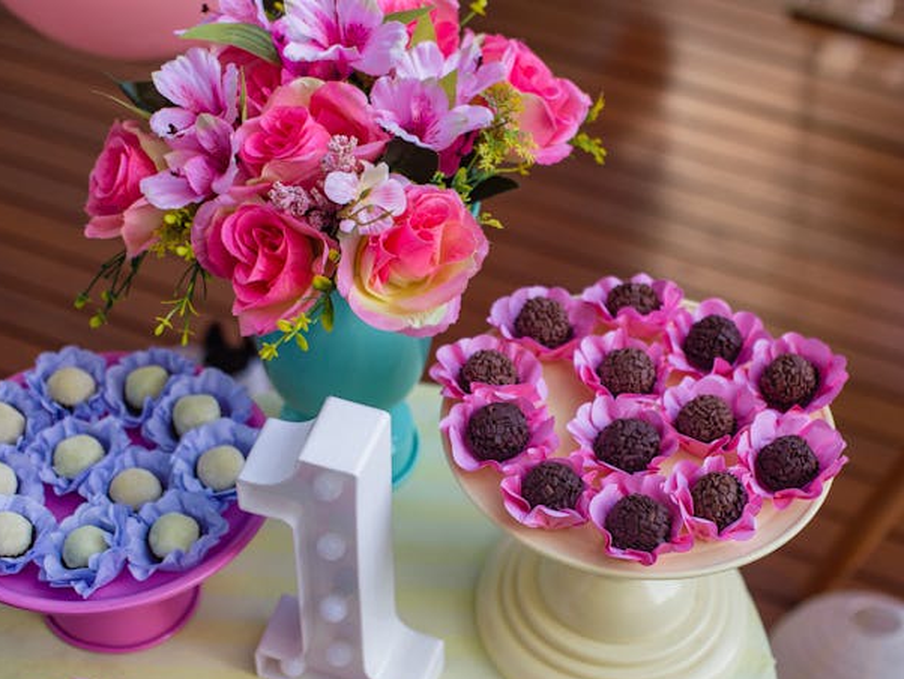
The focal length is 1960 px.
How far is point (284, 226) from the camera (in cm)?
78.7
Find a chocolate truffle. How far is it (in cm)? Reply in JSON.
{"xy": [628, 443], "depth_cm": 84.4}
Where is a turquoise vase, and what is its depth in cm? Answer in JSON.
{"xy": [353, 376], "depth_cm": 91.0}
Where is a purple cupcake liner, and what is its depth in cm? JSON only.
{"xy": [487, 343], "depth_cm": 88.6}
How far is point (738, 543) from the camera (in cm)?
82.0
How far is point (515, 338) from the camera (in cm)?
89.8
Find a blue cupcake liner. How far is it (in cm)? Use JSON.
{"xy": [195, 385], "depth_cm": 91.3}
